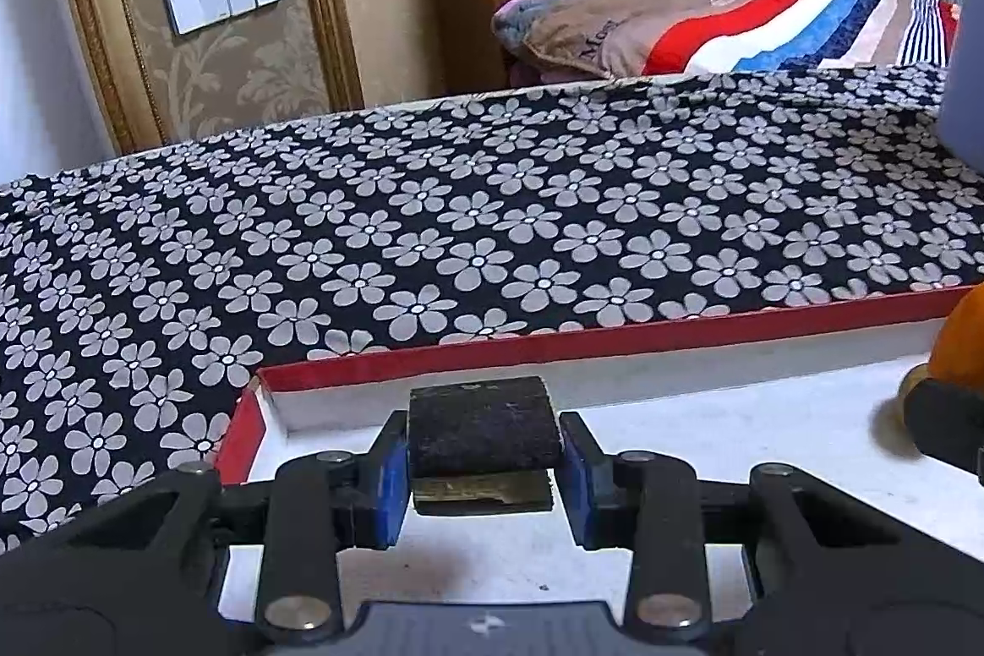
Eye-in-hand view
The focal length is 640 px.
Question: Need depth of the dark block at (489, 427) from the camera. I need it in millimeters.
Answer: 134

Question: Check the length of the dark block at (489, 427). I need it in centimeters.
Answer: 3.2

